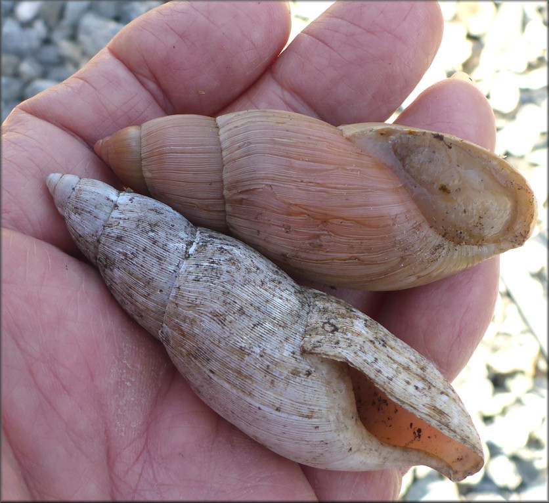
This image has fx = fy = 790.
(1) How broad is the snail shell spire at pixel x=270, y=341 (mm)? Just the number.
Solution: 21
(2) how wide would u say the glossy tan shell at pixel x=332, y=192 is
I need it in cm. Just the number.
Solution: 2.2
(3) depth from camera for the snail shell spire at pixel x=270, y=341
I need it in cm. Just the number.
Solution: 10.8
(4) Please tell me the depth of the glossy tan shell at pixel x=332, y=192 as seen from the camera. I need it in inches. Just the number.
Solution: 4.4
